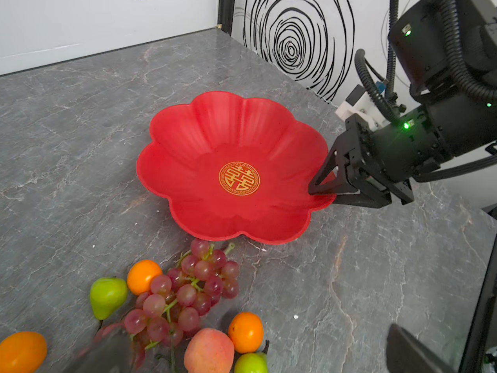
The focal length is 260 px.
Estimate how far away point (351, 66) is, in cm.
55.2
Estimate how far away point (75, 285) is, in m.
0.260
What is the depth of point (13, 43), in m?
0.437
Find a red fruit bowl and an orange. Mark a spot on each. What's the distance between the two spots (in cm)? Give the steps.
Red fruit bowl: pixel (231, 159), depth ≈ 40.2 cm
Orange: pixel (19, 354), depth ≈ 20.0 cm
Offset across the image ≈ 21.0 cm
Depth offset = 40.2 - 20.0 = 20.2 cm
Straight-line distance = √(offset across the image² + depth offset²) = √(21.0² + 20.2²) = 29.1 cm
